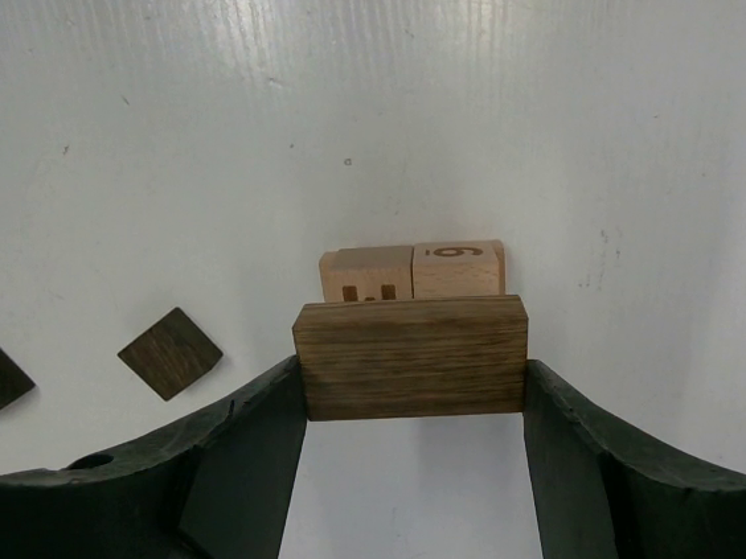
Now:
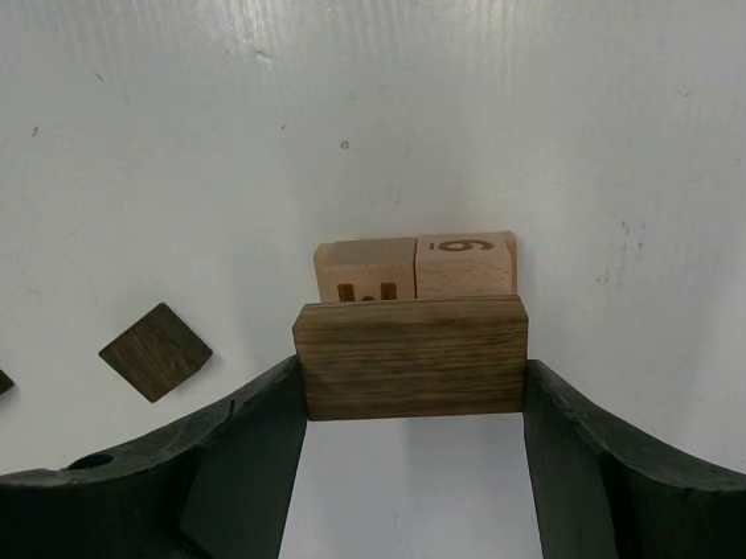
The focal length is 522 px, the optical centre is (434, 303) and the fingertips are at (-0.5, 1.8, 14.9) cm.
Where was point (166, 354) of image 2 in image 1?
[180, 355]
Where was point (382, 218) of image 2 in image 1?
[382, 228]
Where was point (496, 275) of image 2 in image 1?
[485, 277]
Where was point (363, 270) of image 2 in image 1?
[365, 273]
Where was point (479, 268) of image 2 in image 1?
[470, 272]
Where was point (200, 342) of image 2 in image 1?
[211, 344]
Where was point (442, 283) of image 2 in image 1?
[436, 285]
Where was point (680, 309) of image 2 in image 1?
[657, 312]
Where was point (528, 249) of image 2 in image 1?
[515, 255]
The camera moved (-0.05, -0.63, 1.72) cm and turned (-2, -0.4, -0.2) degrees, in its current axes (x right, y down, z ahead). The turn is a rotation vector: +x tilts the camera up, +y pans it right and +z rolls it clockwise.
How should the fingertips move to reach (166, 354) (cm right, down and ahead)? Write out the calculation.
Same point in image 1: (180, 355)
Lens distortion: small
Corrected for the turn = (180, 355) rotated by (2, 0.4, 0.2) degrees = (185, 336)
Parallax in x = 185 - 166 = 19 px
Pixels from centre = 185 - 434 = -249 px
Depth = (focal length · move right - pixels from centre · move ahead) / parallax = (522 · (-0.05) - (-249) · 1.72) / 19 = (-26.1 - (-428.28)) / 19 = 402.18 / 19 = 21.2 cm
Right of the camera = (x - centre x) · depth / focal length = (166 - 434) · 21.2 / 522 = -10.9 cm
Down from the camera = (y - centre y) · depth / focal length = (354 - 303) · 21.2 / 522 = 2.1 cm
Offset = (right, down, depth) - fingertips = (-10.9, 2.1, 21.2) - (-0.5, 1.8, 14.9) = (-10.4, 0.3, 6.3) cm
Is that point where the fingertips would close? no
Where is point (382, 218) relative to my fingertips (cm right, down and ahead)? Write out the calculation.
Same point in image 1: (382, 228)
Lens distortion: small
Corrected for the turn = (382, 228) rotated by (2, 0.4, 0.2) degrees = (386, 209)
Parallax in y = 209 - 218 = -9 px, too small to triangulate
Depth by eye ≈ 19.8 cm
Right of the camera = (x - centre x) · depth / focal length = (382 - 434) · 19.8 / 522 = -2.0 cm
Down from the camera = (y - centre y) · depth / focal length = (218 - 303) · 19.8 / 522 = -3.2 cm
Offset = (right, down, depth) - fingertips = (-2.0, -3.2, 19.8) - (-0.5, 1.8, 14.9) = (-1.5, -5.0, 4.9) cm
Is that point where the fingertips would close? no
